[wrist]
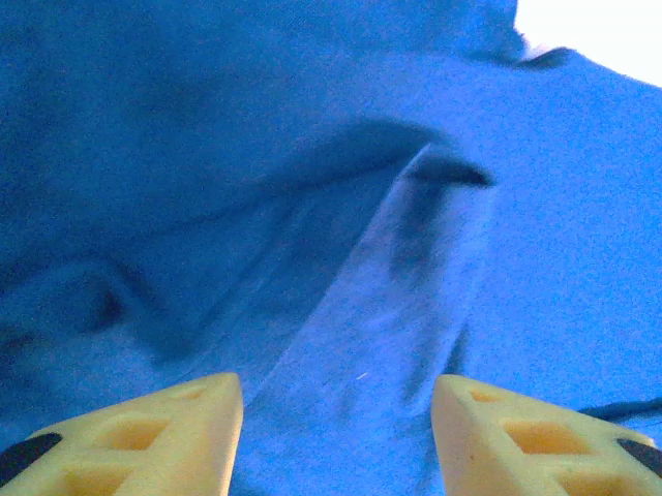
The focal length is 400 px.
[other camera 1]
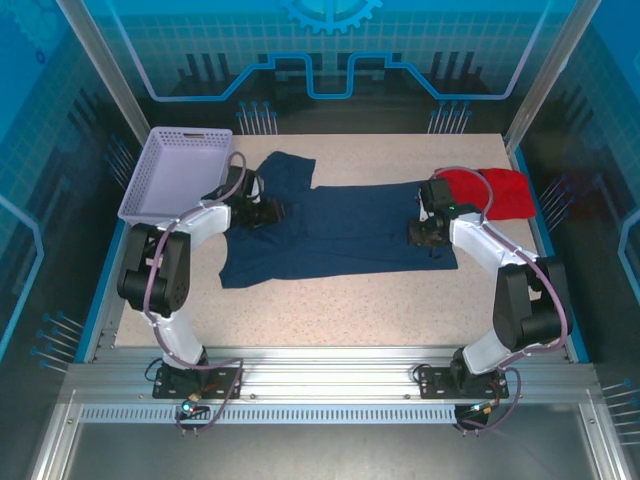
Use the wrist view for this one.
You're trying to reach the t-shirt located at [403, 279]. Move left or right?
The t-shirt located at [403, 279]? right.
